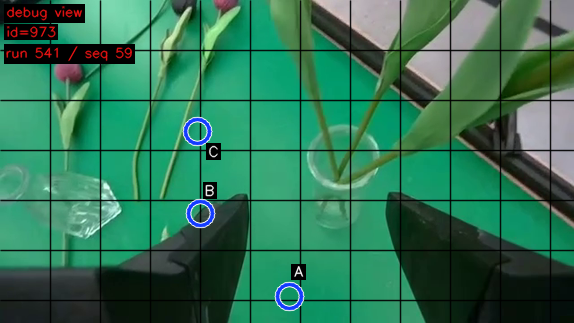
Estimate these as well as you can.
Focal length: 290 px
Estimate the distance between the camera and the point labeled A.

Around 29.7cm.

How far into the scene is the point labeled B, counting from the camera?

Around 31.6cm.

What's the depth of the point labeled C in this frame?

Around 38.7cm.

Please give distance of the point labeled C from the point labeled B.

Around 12.1cm.

